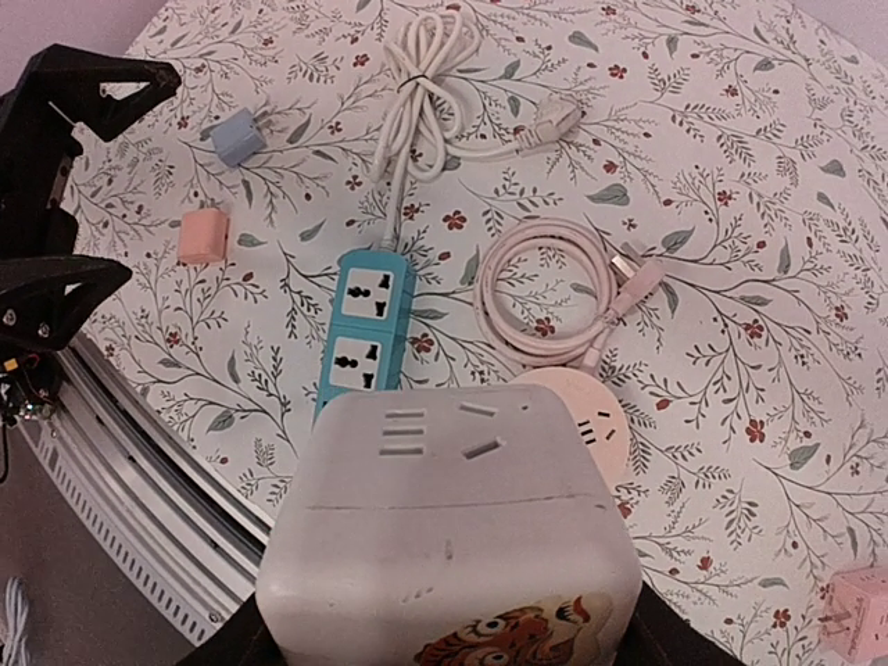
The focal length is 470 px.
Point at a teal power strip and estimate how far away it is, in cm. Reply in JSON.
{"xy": [378, 280], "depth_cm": 32.4}
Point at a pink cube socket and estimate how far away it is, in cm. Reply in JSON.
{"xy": [201, 232], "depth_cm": 36.2}
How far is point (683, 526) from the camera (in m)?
0.292
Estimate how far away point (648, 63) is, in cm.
34.8
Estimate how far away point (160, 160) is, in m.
0.421
